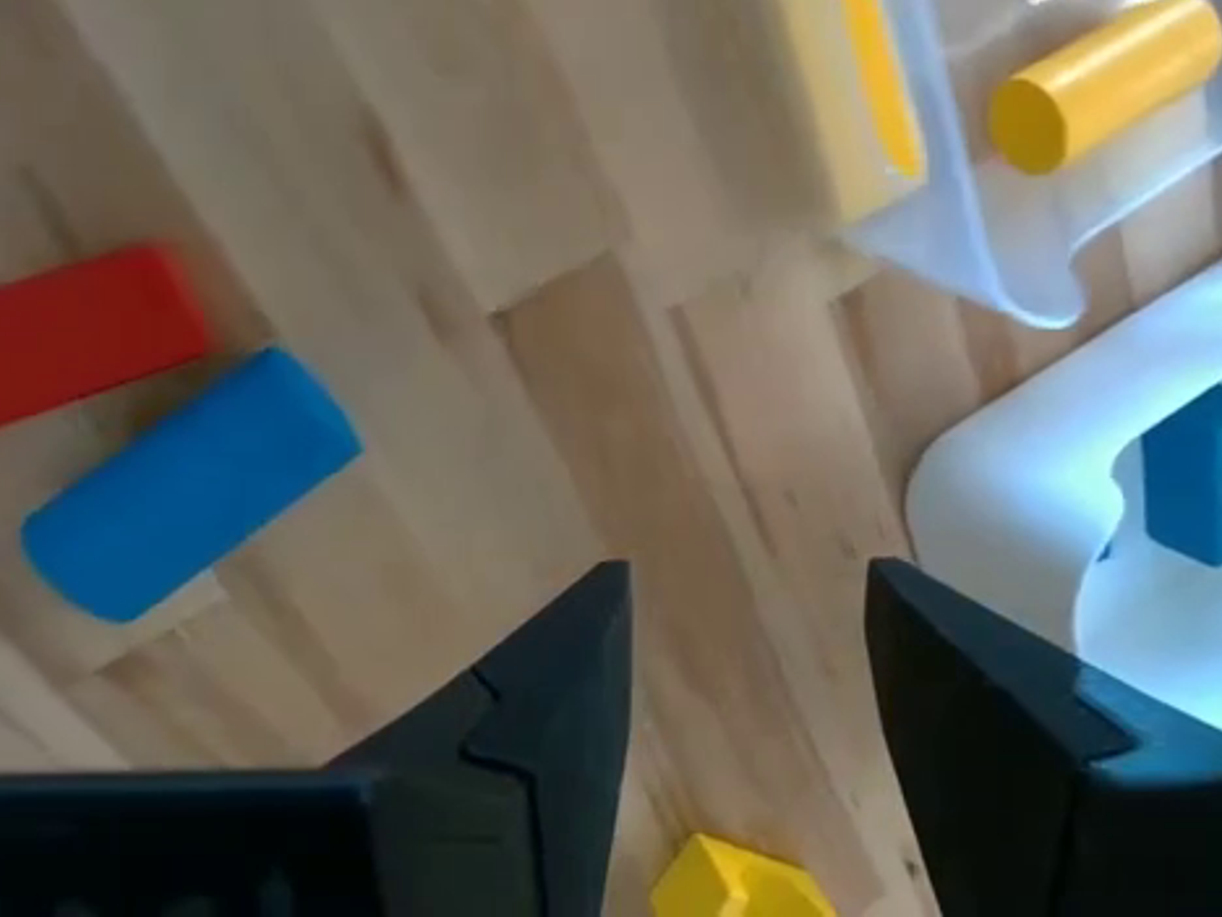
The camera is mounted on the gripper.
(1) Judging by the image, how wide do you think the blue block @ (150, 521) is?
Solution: 31 mm.
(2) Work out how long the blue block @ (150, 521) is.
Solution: 66 mm.
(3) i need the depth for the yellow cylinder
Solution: 238 mm.
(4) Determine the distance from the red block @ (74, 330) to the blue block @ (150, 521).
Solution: 41 mm.
